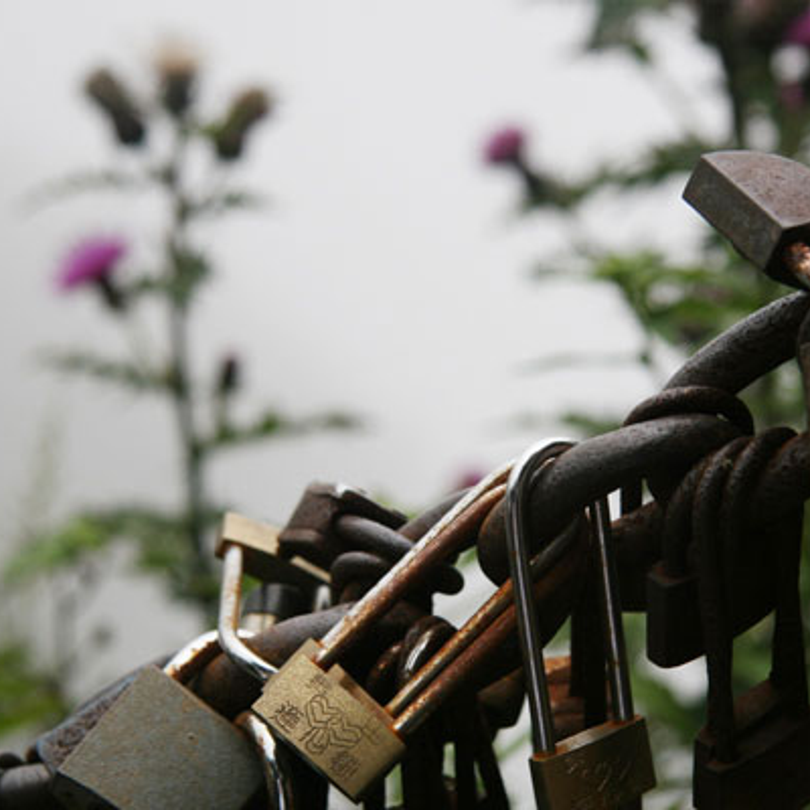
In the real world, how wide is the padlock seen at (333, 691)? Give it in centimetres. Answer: 3.4 cm
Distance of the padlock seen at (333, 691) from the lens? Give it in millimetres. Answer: 414 mm
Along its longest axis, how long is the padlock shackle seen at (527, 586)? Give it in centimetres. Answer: 7.2 cm
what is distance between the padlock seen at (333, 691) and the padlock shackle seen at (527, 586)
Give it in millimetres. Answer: 58 mm
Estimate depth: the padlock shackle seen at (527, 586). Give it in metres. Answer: 0.399 m
